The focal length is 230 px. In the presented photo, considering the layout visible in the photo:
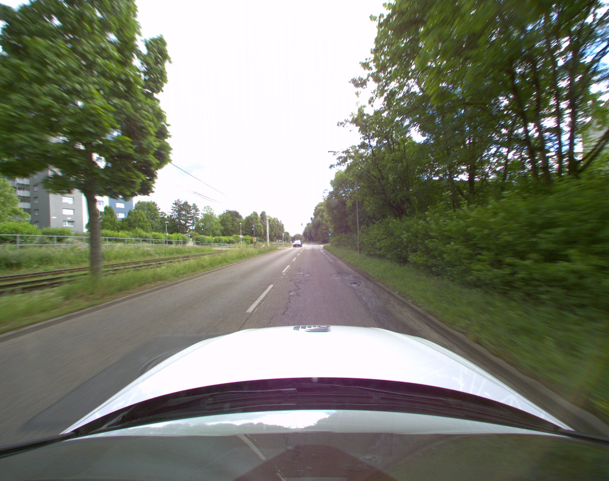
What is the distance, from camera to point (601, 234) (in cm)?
380

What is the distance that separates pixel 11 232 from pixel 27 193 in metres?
59.0

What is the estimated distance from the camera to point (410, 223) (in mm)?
8566

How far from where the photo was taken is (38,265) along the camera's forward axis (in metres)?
12.9

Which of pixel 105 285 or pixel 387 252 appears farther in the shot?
pixel 387 252

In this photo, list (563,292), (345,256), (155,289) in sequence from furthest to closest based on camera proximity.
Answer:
(345,256) → (155,289) → (563,292)

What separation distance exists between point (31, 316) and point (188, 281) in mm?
4613

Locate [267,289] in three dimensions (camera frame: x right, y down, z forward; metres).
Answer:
(-1.28, 1.55, 7.12)

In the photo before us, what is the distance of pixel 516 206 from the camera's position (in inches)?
204

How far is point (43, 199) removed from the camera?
50958 millimetres

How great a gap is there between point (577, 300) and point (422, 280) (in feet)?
10.3

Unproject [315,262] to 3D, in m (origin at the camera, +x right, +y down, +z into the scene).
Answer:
(0.45, 1.56, 15.40)

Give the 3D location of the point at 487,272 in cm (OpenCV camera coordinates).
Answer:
(367, 68, 466)

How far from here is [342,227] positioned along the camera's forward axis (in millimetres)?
37295

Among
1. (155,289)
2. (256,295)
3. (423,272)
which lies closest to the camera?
(256,295)

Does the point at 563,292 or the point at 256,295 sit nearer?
the point at 563,292

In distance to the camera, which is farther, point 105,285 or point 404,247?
point 404,247

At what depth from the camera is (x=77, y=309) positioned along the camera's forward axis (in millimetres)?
4921

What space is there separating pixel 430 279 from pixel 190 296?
22.4 feet

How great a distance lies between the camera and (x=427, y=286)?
213 inches

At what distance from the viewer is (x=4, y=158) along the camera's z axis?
193 inches

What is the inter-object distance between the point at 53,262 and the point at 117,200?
10.6 metres

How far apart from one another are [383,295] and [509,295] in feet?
8.46
